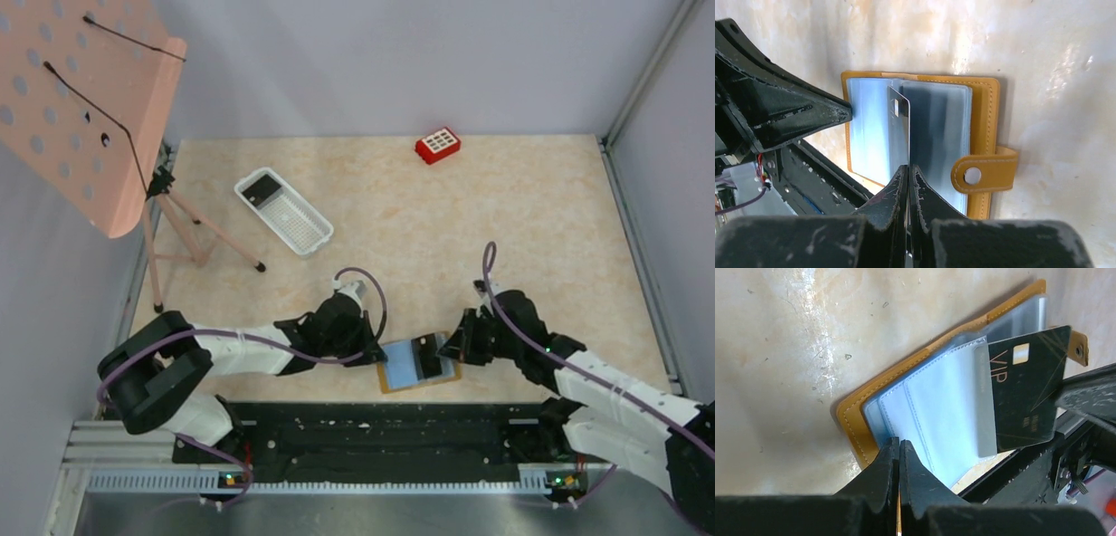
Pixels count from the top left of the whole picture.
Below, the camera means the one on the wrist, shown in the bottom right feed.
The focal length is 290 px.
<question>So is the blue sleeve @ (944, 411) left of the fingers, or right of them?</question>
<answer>Right.</answer>
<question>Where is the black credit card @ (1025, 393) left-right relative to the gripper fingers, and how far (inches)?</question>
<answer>Right 3.0 inches.</answer>
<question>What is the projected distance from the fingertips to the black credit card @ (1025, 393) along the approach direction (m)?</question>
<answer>Roughly 0.036 meters.</answer>
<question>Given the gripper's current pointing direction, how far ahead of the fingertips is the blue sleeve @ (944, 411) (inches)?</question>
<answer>Roughly 0.9 inches.</answer>
